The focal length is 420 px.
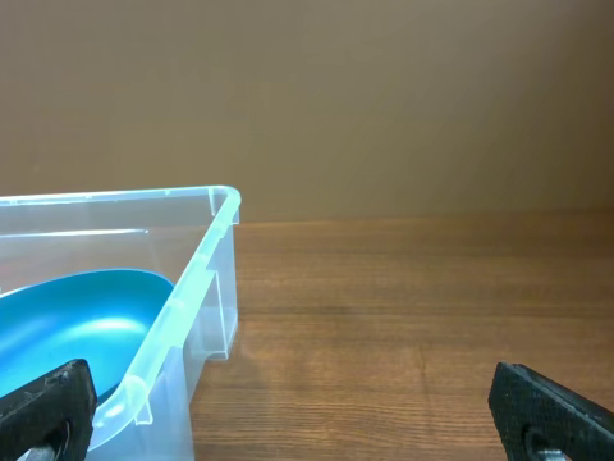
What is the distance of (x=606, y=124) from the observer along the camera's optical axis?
1.826 ft

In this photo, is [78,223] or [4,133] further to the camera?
[4,133]

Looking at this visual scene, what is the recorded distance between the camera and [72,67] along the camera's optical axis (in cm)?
54.8

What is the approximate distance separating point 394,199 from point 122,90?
0.41 meters

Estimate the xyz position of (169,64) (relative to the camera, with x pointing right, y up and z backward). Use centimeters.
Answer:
(-18.1, 21.8, -54.1)

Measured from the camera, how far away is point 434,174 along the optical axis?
0.60m

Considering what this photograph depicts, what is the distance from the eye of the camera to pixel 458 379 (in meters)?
0.34

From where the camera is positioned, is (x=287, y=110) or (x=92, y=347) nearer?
(x=92, y=347)

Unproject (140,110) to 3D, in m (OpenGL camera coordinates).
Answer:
(-0.232, 0.166, -0.572)

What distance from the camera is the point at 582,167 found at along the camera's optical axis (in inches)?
23.02

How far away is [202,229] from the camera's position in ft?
1.30

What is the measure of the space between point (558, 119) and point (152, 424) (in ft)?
1.95

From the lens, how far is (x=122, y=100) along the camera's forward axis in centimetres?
56.6

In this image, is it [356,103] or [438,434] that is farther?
[356,103]

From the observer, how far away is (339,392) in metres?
0.33

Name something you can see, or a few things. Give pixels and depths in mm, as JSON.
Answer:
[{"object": "blue bowl", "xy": [19, 346], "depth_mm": 350}, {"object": "container wall", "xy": [198, 288], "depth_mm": 250}]

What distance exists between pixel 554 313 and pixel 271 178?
39.1cm

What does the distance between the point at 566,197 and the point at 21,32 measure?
2.569 feet
